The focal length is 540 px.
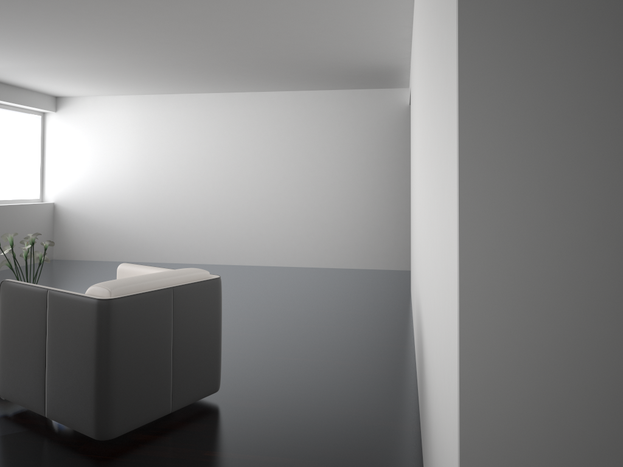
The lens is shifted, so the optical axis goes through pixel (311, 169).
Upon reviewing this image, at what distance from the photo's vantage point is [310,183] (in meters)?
7.57

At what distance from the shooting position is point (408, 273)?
278 inches

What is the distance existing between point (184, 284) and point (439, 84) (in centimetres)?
190

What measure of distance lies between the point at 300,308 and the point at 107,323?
2881mm

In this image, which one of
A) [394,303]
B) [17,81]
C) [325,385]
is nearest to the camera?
[325,385]

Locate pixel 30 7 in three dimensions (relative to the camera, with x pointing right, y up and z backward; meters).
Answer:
(-2.14, 1.23, -4.07)

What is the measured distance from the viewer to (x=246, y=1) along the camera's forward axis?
392 centimetres

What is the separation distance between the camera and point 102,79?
22.6ft

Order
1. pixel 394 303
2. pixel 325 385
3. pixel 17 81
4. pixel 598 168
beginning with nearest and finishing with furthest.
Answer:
pixel 598 168 → pixel 325 385 → pixel 394 303 → pixel 17 81

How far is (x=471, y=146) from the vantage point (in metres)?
0.82

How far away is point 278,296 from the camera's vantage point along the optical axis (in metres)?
5.57

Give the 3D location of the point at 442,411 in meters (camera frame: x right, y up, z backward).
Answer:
(0.28, -0.51, -1.13)

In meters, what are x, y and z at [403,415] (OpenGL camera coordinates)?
(0.46, -1.24, -2.70)

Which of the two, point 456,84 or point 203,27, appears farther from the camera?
point 203,27

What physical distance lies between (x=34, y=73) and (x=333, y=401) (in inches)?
219

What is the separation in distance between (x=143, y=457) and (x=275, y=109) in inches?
228

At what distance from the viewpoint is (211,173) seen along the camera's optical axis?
7.82m

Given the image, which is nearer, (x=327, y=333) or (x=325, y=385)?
(x=325, y=385)

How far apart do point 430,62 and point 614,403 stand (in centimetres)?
108

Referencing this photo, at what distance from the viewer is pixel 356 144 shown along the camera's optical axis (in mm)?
7474

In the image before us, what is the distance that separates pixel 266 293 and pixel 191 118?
326 cm

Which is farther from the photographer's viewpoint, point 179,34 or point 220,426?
point 179,34

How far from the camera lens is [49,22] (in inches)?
175
